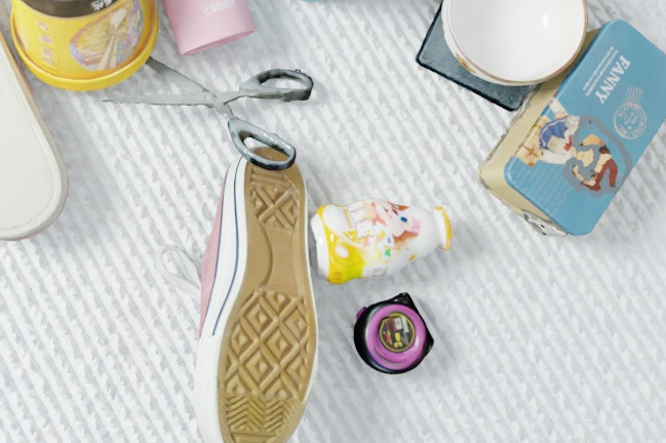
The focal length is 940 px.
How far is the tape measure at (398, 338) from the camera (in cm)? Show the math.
Edge pixels: (378, 301), (406, 372)
Physical size ≈ 6.0 cm
Size in the image = √((406 − 378)² + (372 − 301)²) = 76 px
Depth = focal length × physical size / size in the image = 940 × 6.0 / 76 = 74.2 cm
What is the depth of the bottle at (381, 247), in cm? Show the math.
Edge pixels: (314, 247), (450, 225)
Physical size ≈ 10.8 cm
Size in the image = √((450 − 314)² + (247 − 225)²) = 138 px
Depth = focal length × physical size / size in the image = 940 × 10.8 / 138 = 73.6 cm
